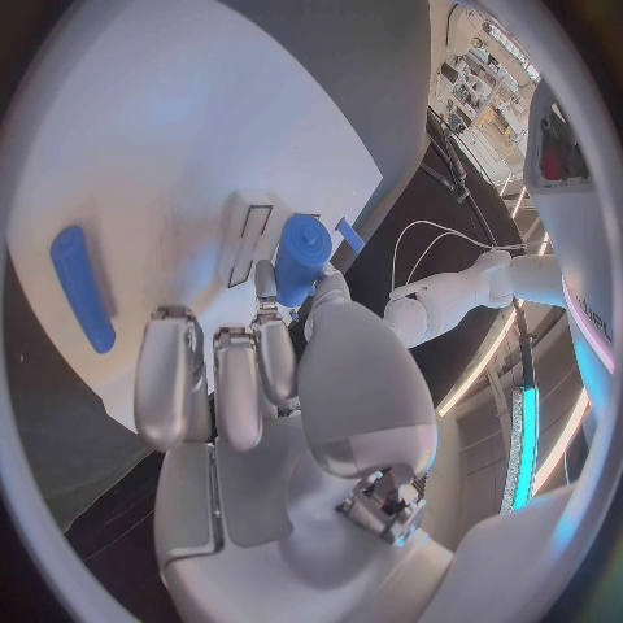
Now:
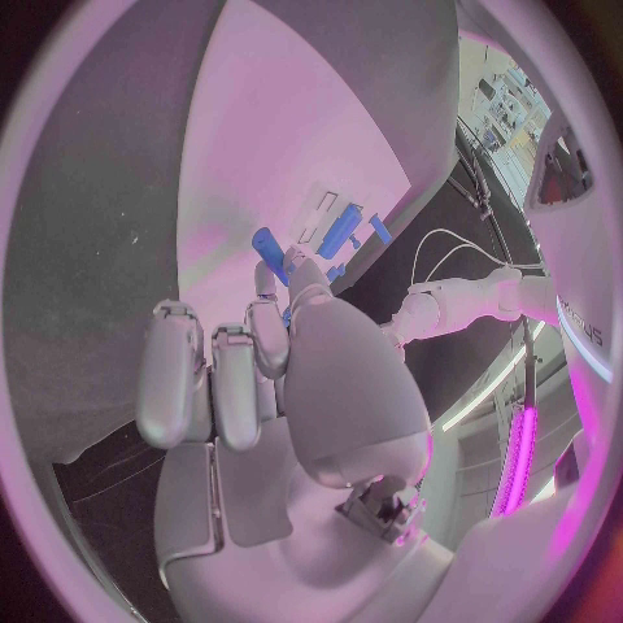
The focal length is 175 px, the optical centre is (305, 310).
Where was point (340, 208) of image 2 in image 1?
[280, 223]
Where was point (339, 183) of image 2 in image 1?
[277, 189]
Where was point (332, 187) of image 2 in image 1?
[268, 197]
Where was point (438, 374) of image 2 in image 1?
[429, 368]
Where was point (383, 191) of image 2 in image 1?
[348, 189]
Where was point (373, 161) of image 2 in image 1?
[327, 149]
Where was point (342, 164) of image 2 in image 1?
[273, 159]
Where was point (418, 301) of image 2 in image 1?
[402, 309]
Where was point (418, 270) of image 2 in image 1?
[398, 271]
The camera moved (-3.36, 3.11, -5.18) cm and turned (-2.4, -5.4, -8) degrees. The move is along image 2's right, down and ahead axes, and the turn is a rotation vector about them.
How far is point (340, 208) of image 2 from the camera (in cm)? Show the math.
In image 1: (280, 223)
Lens distortion: too large to triangulate
Estimated depth ≈ 16.7 cm
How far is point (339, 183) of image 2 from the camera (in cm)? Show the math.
In image 1: (277, 189)
Lens distortion: too large to triangulate
Estimated depth ≈ 15.8 cm
